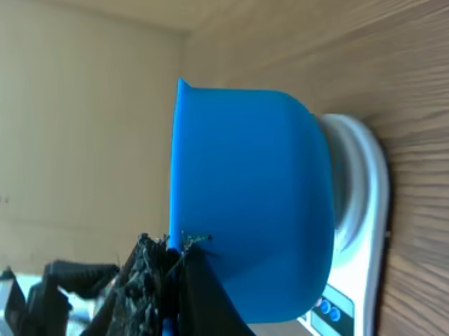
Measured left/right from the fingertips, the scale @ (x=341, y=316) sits 14.4 cm right.
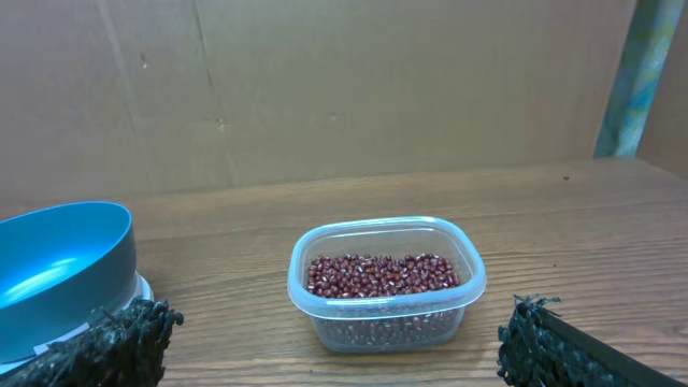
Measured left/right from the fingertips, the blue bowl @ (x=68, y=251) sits 29.3 cm left.
